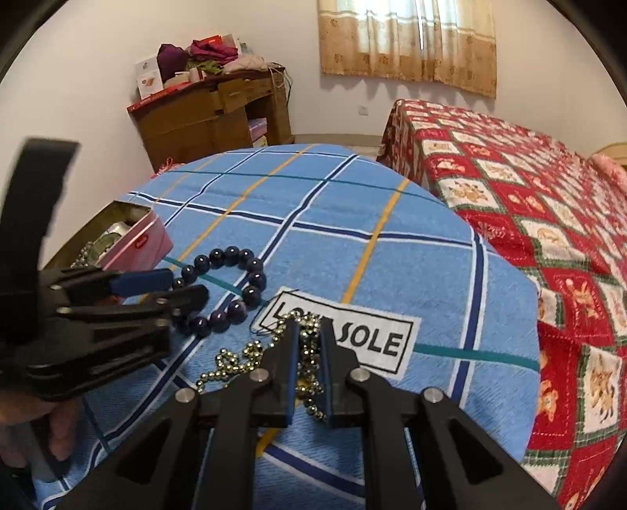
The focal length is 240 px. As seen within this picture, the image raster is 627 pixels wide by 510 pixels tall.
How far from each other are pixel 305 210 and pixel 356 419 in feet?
0.616

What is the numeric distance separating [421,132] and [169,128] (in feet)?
4.078

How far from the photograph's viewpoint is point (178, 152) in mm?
1116

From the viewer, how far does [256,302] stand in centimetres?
16.3

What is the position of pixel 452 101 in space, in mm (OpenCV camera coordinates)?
(1254, -1425, 1400)

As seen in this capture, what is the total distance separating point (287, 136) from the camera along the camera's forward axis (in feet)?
6.305

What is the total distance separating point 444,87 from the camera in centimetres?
133.0

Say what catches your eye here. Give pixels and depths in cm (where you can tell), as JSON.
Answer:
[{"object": "LOVE SOLE label", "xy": [352, 337], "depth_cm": 13.3}, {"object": "gold bead chain", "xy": [234, 362]}]

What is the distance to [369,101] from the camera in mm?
1660

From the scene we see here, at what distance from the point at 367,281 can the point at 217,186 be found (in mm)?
238

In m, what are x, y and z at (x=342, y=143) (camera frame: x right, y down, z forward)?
(0.337, -1.158, 2.013)

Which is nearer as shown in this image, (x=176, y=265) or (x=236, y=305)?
(x=236, y=305)

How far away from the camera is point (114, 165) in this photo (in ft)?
3.057

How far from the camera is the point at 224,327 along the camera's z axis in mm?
152

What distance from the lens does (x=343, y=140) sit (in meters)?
1.992

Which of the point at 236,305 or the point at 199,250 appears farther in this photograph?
the point at 199,250

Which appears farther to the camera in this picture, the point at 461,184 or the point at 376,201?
the point at 461,184

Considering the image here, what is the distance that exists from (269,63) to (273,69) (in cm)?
12.5
